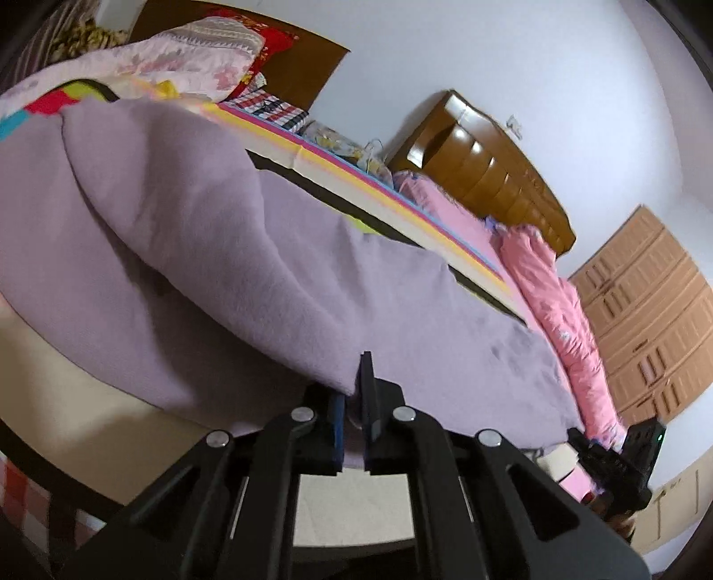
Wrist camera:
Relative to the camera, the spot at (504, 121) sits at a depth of 132 centimeters.
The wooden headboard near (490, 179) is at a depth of 147 centimeters.
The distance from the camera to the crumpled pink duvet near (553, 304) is 101 centimeters.
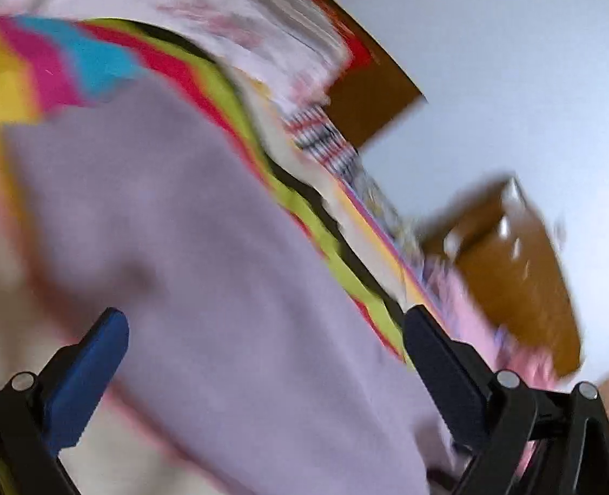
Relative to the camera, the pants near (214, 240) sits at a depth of 19 centimeters.
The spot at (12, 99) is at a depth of 12 centimeters.
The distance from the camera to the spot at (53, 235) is 12 centimeters.
